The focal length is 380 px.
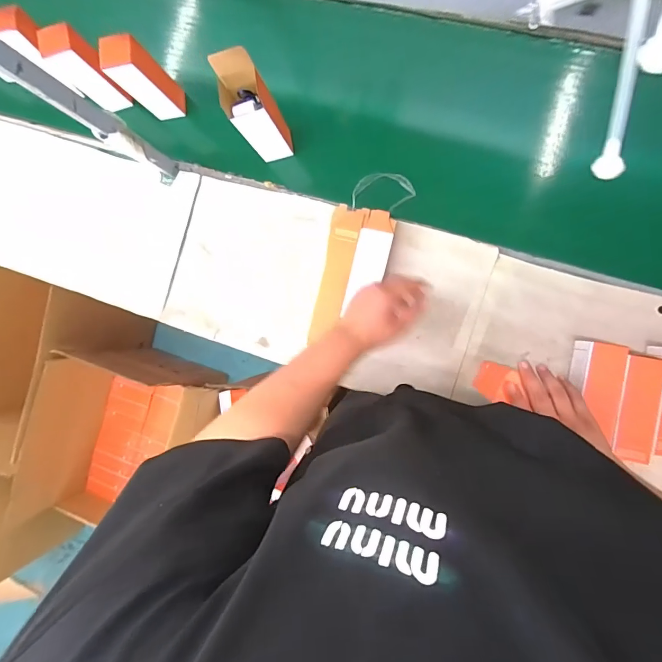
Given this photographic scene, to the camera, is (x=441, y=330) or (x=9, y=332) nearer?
(x=441, y=330)

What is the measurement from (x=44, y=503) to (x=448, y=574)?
1654 mm

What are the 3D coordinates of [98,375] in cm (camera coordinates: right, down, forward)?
(-87.6, 16.6, 144.1)

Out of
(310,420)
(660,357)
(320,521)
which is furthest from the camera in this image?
(660,357)

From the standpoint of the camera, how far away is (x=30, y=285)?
60.40 inches

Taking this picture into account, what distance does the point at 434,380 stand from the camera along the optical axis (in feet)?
2.43

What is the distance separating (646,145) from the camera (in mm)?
732

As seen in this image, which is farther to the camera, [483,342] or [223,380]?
[223,380]

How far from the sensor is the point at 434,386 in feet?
2.44

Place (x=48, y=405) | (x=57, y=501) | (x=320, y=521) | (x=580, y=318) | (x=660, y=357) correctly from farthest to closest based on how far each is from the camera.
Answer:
(x=57, y=501) → (x=48, y=405) → (x=580, y=318) → (x=660, y=357) → (x=320, y=521)

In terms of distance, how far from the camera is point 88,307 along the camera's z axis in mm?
1240

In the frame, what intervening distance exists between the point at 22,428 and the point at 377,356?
1.18 metres

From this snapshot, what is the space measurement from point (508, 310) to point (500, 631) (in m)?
0.61

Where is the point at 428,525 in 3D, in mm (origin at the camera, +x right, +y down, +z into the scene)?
(57, 113, 223)

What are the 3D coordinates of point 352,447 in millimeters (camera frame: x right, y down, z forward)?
(17, 94, 309)

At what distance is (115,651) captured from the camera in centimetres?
16.9

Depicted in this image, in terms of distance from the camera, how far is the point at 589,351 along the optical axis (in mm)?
635

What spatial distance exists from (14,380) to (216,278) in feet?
4.33

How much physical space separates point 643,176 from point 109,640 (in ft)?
3.50

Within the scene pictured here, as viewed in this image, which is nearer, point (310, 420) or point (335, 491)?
point (335, 491)

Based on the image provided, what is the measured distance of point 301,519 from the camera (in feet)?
0.74

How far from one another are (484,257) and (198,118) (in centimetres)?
79.4

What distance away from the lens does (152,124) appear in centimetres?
91.3
